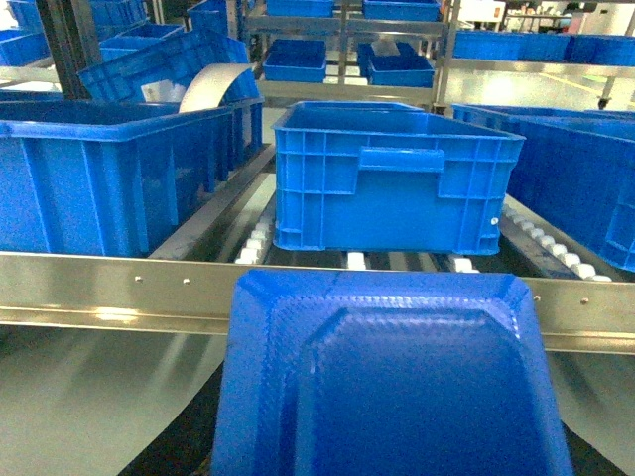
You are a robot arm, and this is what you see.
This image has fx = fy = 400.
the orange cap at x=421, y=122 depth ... Not in this picture
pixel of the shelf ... x=119, y=290
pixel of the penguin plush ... Can't see any penguin plush
